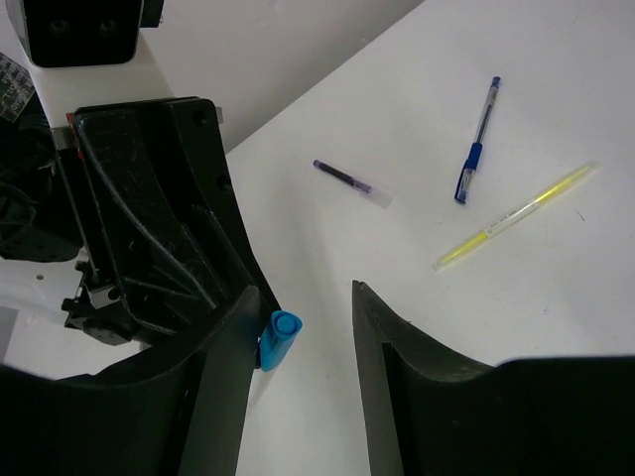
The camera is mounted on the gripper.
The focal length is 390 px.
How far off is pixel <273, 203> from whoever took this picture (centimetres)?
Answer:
Approx. 54.0 centimetres
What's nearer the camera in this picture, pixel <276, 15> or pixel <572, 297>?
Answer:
Pixel <572, 297>
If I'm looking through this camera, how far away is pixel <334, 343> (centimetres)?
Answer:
Approx. 38.7 centimetres
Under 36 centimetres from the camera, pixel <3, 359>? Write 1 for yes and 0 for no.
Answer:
0
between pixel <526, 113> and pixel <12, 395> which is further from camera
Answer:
Pixel <526, 113>
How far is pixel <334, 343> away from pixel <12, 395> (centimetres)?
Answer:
Approx. 36.7 centimetres
